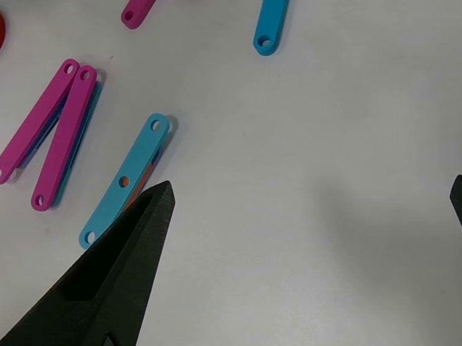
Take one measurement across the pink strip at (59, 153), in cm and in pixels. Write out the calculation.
True span ≈ 12.8 cm
Opposite edges: (39, 211), (90, 66)
Span in the image = sqrt((90 - 39)^2 + (211 - 66)^2) = 154 px
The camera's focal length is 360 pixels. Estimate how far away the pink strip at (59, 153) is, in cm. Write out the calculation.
Depth = focal length * true span / span in the image = 360 * 12.8 / 154 = 29.9 cm
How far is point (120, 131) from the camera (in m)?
0.300
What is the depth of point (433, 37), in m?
0.245
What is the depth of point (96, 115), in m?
0.311
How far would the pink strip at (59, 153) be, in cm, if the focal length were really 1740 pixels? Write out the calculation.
Depth = focal length * true span / span in the image = 1740 * 12.8 / 154 = 144.6 cm
